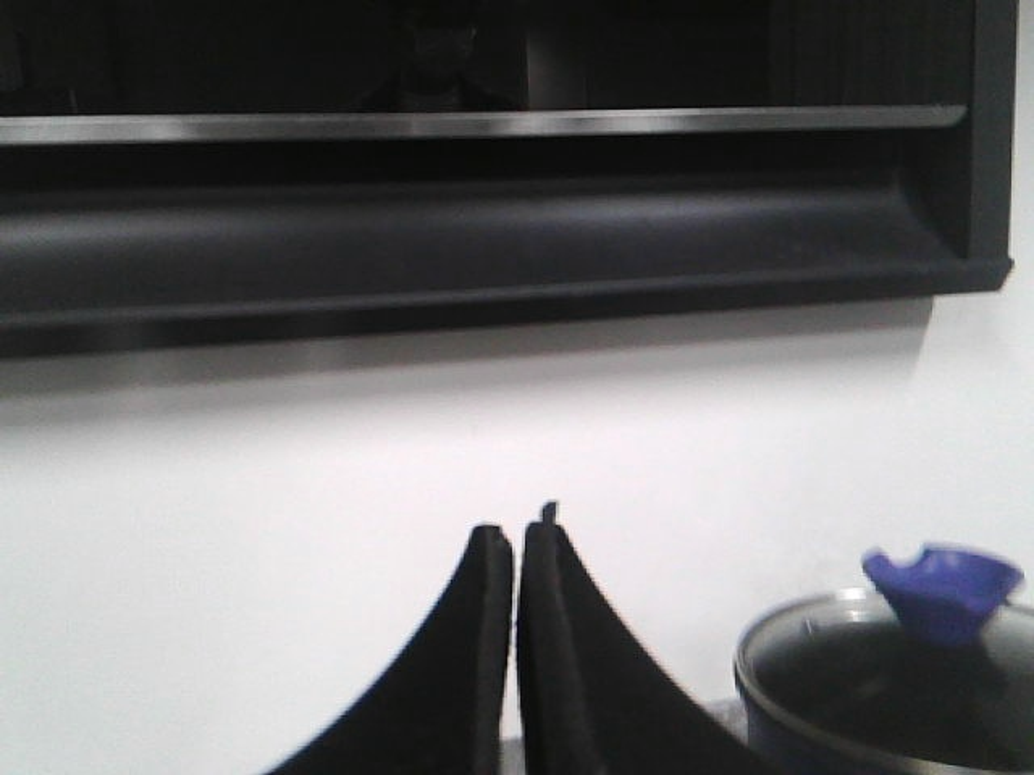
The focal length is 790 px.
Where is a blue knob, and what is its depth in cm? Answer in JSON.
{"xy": [942, 596], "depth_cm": 32.3}
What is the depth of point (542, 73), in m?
0.524
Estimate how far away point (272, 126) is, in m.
0.456
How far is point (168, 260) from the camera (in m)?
0.467
